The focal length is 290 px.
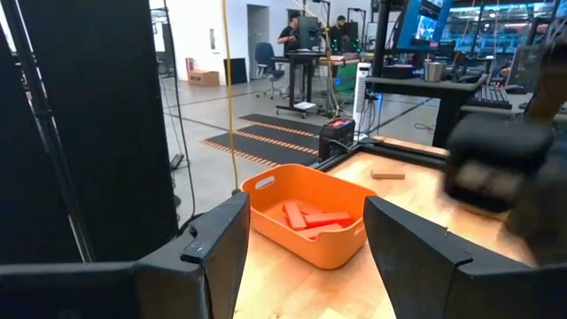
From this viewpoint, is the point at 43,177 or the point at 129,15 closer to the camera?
the point at 43,177

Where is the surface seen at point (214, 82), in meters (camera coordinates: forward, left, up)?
(6.376, 1.579, 1.768)

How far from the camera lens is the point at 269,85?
239.69 inches

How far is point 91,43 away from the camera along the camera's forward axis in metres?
1.125

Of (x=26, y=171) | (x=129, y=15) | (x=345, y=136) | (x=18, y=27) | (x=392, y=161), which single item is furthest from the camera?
(x=345, y=136)

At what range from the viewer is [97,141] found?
1.215 m

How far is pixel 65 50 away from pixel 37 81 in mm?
153

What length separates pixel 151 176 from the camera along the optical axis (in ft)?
5.039

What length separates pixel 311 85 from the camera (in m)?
4.737

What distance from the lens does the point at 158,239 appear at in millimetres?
1635

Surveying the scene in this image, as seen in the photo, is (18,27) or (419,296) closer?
(419,296)

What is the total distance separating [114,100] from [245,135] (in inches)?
98.47

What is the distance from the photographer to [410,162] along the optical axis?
778mm

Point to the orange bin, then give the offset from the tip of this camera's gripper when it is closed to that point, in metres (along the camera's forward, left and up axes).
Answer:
[306,221], offset (0.359, -0.023, -0.078)

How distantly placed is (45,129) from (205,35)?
5.764 m

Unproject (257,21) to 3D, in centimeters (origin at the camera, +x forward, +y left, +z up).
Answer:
(591.3, 59.0, 290.9)

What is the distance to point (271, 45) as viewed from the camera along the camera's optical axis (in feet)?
19.242

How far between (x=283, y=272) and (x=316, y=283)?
1.92 inches
